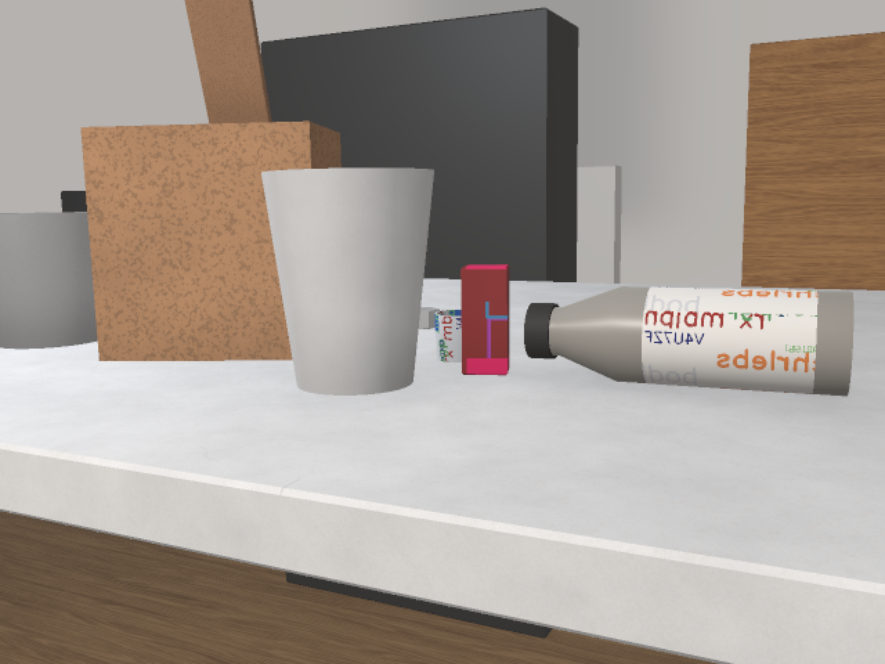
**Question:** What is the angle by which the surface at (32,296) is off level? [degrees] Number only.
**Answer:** 84

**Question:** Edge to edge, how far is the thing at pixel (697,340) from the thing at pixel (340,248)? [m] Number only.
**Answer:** 0.055

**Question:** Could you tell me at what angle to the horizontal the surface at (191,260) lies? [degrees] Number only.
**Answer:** 90

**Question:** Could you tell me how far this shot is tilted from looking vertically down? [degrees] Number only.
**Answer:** 81

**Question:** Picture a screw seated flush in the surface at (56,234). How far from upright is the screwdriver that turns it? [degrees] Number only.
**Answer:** 89

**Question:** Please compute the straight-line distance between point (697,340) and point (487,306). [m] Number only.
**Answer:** 0.114

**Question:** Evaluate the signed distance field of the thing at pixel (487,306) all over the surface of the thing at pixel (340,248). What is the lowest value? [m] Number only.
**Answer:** 0.021

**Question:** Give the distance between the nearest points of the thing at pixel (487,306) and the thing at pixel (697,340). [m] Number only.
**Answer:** 0.012

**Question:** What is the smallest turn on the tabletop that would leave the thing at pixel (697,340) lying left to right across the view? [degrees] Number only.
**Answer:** 22

